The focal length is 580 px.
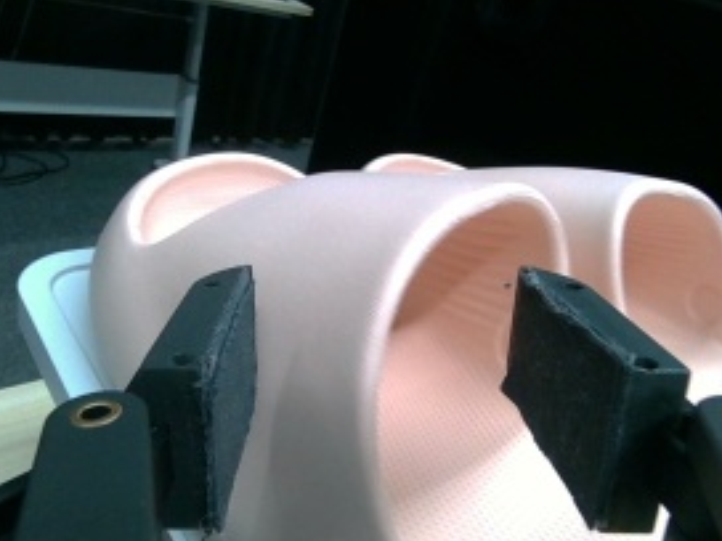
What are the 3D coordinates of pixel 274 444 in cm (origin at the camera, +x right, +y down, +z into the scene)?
(-1.6, 3.2, 10.6)

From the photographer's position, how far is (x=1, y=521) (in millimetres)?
60

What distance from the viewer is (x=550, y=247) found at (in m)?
0.154

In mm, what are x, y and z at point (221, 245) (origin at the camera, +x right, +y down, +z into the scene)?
(-33, -6, 133)

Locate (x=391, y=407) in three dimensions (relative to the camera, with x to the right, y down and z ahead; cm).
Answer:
(0.8, 3.7, 15.8)

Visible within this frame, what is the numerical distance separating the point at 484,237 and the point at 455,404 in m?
0.047

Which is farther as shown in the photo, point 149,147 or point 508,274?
point 149,147

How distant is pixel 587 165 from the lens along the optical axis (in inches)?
54.18

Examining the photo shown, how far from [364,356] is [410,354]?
78mm

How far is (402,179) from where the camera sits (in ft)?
0.453

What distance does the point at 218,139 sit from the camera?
238.9 centimetres

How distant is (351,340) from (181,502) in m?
0.043

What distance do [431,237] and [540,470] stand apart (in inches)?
2.64

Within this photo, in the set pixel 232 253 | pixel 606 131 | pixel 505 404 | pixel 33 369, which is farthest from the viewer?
pixel 606 131

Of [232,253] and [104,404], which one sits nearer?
[104,404]

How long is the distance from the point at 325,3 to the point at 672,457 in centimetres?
244.3

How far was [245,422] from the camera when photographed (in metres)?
0.093

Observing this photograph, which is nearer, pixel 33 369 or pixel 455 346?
pixel 455 346

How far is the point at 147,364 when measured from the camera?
7.0 cm

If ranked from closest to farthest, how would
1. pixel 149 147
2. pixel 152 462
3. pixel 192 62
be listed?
pixel 152 462
pixel 192 62
pixel 149 147

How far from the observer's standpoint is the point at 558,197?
18.0 centimetres

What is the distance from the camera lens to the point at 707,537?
6.5cm

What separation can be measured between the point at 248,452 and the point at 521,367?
5.0 cm
